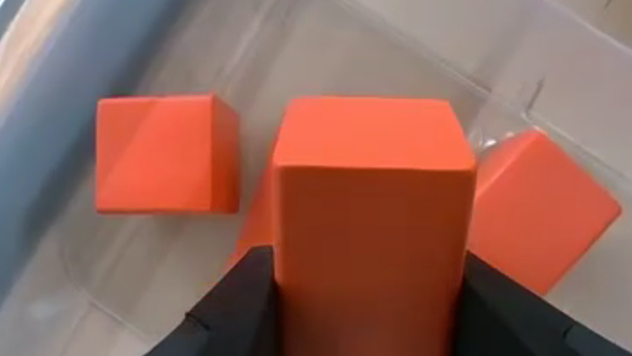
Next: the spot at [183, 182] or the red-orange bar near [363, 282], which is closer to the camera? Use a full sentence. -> Looking at the spot at [183, 182] and the red-orange bar near [363, 282], what sits nearer the lens is the red-orange bar near [363, 282].
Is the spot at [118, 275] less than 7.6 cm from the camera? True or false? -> false
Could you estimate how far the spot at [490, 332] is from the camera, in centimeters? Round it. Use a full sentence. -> Looking through the camera, the spot at [490, 332] is about 8 cm away.
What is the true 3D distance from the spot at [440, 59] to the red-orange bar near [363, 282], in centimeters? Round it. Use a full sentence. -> distance from the spot at [440, 59] to the red-orange bar near [363, 282] is roughly 10 cm
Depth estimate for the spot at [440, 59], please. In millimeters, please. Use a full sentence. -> Along the camera's viewing axis, the spot at [440, 59] is 170 mm out.
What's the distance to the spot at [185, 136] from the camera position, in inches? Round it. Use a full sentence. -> The distance from the camera to the spot at [185, 136] is 6 in.
